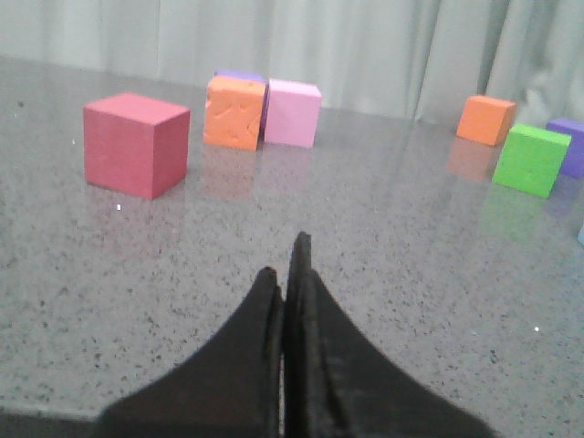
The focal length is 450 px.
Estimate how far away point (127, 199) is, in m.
0.350
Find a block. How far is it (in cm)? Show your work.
Location: (137, 134)
Edges: (85, 142), (187, 149)
Size in pixels = sqrt((187 - 85)^2 + (149 - 142)^2) = 102 px
Real size: about 8.0 cm
Depth = focal length * real size / size in pixels = 450 * 8.0 / 102 = 35.3 cm
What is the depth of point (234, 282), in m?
0.273
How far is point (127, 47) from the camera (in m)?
0.735
